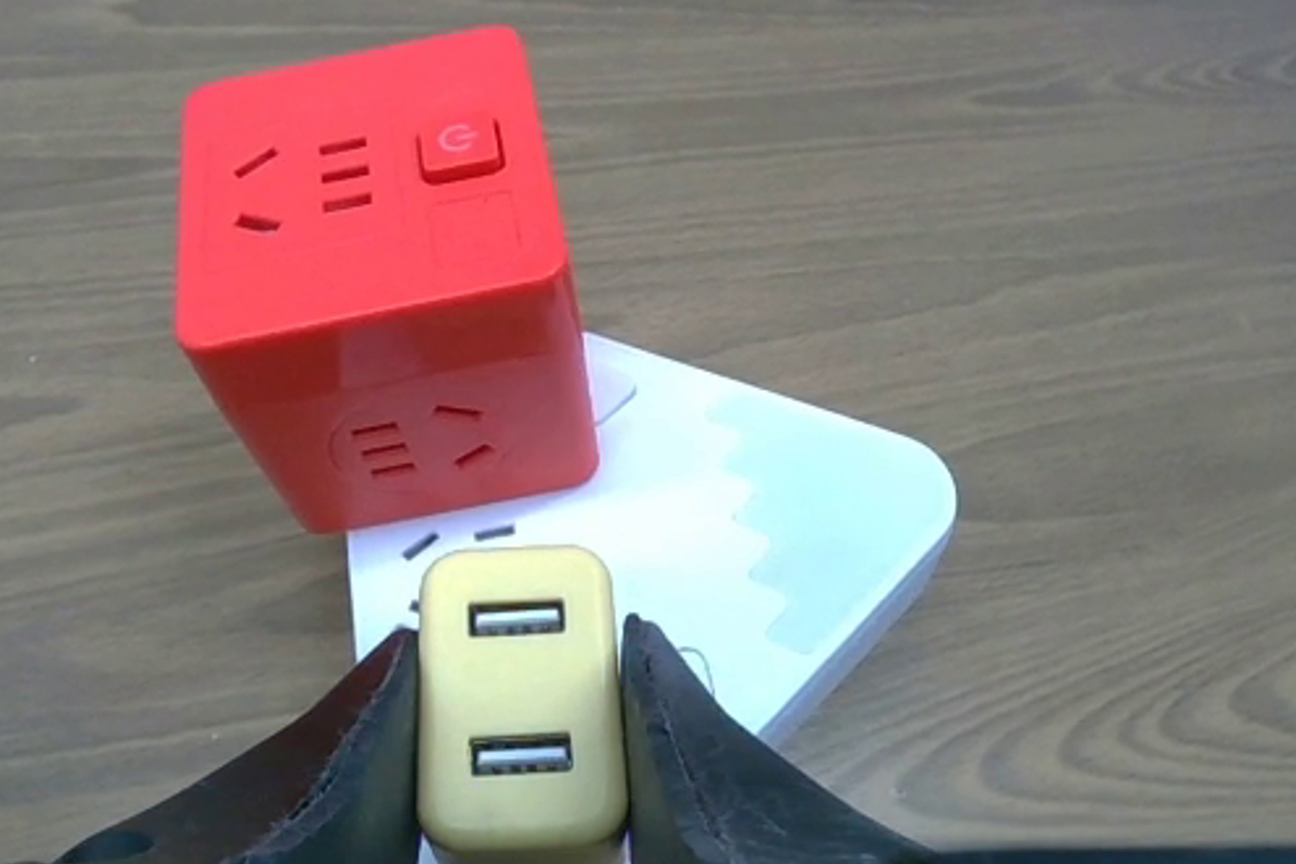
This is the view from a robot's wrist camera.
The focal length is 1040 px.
> If this image were shown on a transparent display and viewed from its back, is the white power strip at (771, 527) to the right or left of the plug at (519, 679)?
Left
> After applying np.flipud to the image, which would appear higher, the red cube socket or the plug?
The plug
> If you sort the white power strip and the plug by x ascending, which is at index 0, the white power strip or the plug?
The plug
> Moving the red cube socket away from the photo's centre by pulling: which side is the puller on, left or right?
Left
> If a function returns true when its first argument is farther from the camera, does `check(the plug, the white power strip)` return true?
No
> Which direction should the white power strip be pushed, toward the camera or away from the camera, so it ends up the same distance from the lens as the plug?
Toward the camera
